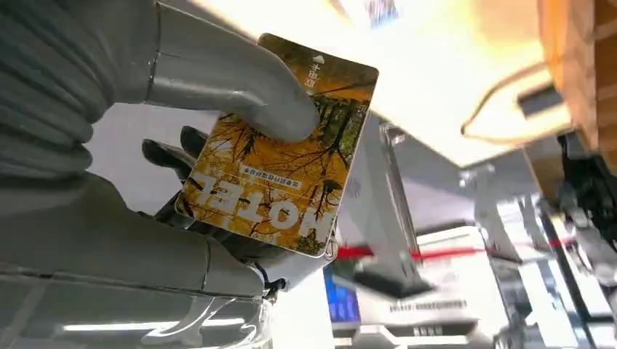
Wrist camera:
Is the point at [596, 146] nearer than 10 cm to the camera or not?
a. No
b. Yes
a.
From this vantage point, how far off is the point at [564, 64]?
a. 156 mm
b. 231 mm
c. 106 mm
b.
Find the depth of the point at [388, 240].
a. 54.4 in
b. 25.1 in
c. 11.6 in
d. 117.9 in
a.
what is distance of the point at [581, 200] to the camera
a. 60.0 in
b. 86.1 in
a.
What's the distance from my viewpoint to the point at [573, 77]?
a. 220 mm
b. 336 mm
a.
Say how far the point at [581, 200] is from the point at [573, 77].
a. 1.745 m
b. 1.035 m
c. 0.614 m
a.
